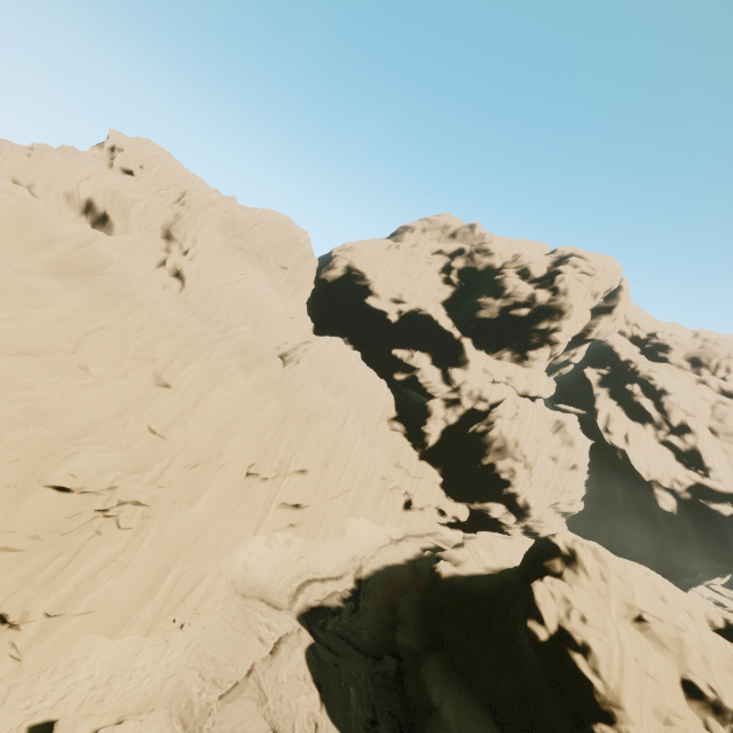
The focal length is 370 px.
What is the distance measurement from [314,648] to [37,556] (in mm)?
13558

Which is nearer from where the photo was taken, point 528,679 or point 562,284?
point 528,679

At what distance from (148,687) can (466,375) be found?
37.5 metres

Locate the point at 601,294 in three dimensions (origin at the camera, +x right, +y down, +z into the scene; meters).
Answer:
(29.24, -8.89, 45.53)

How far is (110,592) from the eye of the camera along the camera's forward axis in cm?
1597

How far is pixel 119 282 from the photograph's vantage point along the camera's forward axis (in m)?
22.6

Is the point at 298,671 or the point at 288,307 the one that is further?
the point at 288,307

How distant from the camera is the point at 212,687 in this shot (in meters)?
15.5

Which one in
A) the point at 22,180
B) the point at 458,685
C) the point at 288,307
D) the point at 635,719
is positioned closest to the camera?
the point at 635,719

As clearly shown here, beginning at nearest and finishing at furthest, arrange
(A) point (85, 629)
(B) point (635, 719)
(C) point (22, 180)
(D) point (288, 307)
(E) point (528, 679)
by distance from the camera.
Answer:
(B) point (635, 719)
(A) point (85, 629)
(E) point (528, 679)
(C) point (22, 180)
(D) point (288, 307)

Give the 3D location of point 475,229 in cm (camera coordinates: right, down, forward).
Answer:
(1744, -2182, 5844)

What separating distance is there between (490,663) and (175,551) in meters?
17.0

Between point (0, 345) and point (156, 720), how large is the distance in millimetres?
15787

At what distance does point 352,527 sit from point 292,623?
1190 cm

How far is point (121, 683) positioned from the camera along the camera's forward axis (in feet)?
46.9

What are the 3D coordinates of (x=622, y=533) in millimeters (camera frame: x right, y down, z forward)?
(30600, 19921, 43812)

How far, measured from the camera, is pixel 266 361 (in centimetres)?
2722

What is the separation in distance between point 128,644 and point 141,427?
963 cm

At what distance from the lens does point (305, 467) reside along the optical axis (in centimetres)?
2725

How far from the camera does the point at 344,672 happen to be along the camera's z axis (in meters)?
18.7

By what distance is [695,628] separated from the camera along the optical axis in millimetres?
14828

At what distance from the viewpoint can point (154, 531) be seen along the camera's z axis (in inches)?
724

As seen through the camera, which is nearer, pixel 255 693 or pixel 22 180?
pixel 255 693
